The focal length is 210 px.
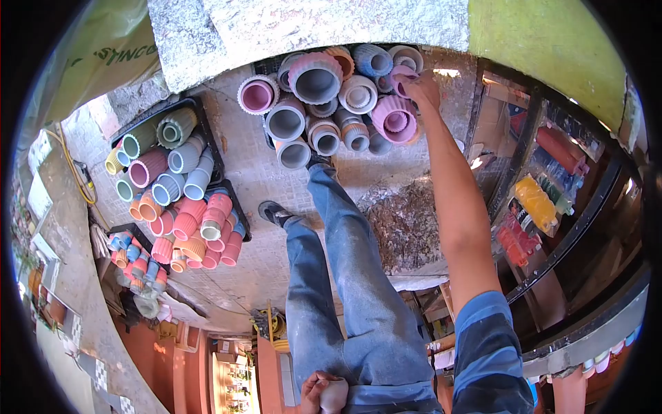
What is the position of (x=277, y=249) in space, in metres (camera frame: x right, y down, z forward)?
(-0.322, 0.193, 1.173)

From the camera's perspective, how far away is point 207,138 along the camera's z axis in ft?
2.005

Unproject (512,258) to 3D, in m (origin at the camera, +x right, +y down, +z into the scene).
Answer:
(0.814, 0.198, 0.694)

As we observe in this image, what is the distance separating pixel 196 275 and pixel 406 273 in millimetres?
1380

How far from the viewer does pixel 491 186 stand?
105.2 centimetres

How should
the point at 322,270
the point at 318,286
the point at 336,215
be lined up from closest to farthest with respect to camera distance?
the point at 336,215, the point at 318,286, the point at 322,270

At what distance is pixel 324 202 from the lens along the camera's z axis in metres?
0.660

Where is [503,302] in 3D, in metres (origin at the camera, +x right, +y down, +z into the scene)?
(0.188, 0.097, 0.162)

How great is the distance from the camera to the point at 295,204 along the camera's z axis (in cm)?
94.5

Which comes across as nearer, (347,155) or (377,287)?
(377,287)

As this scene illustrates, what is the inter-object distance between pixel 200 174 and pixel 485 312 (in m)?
0.755

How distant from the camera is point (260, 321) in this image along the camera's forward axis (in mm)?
1699

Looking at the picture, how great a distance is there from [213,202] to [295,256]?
38.0 cm

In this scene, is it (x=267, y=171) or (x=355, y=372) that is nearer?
(x=355, y=372)

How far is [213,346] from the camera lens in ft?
7.693

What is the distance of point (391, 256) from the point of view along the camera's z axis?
0.826 metres

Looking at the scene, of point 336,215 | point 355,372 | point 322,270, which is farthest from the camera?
point 322,270

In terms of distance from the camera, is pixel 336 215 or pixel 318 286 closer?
pixel 336 215

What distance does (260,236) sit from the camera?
3.522ft

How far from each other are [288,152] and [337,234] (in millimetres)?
259

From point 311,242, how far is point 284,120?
0.479 m

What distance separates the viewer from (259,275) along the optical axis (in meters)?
1.335

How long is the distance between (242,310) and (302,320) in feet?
5.156
